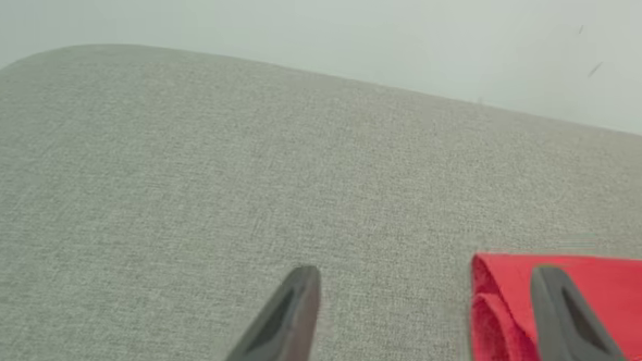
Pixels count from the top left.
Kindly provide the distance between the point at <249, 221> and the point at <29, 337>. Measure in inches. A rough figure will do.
4 inches

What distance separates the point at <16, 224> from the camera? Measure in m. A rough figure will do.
0.26 meters

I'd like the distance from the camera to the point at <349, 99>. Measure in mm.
391 millimeters

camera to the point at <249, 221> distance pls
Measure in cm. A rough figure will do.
26 centimeters

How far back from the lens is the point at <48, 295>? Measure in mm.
222 millimeters

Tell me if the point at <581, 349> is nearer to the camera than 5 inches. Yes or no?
yes

